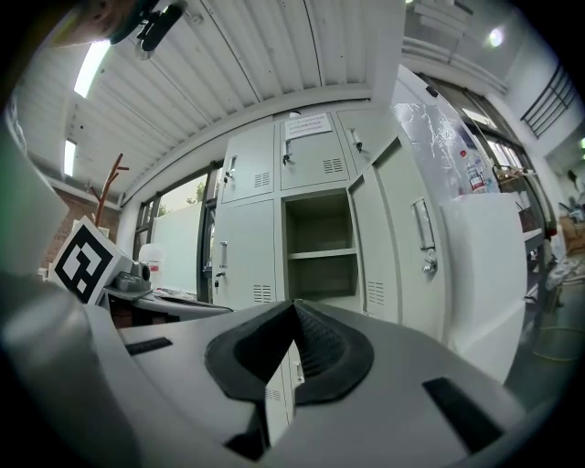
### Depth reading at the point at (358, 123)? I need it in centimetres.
~50 cm

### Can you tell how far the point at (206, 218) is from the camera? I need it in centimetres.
~153 cm

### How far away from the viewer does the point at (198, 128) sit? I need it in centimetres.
~141 cm

